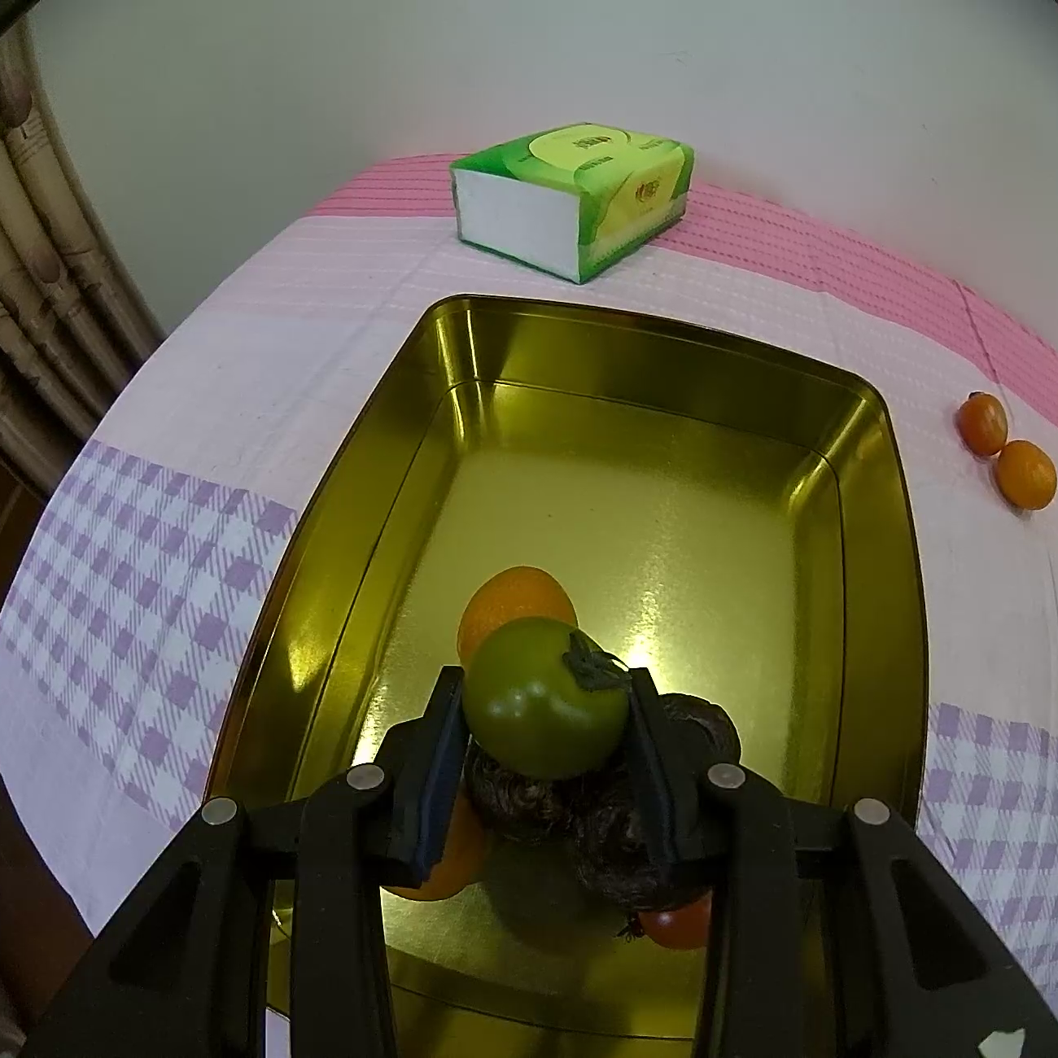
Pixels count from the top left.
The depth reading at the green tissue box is 20 cm.
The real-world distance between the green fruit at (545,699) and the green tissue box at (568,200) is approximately 23 cm.
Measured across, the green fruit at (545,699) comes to 4 cm.
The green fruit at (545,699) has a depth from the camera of 9 cm.
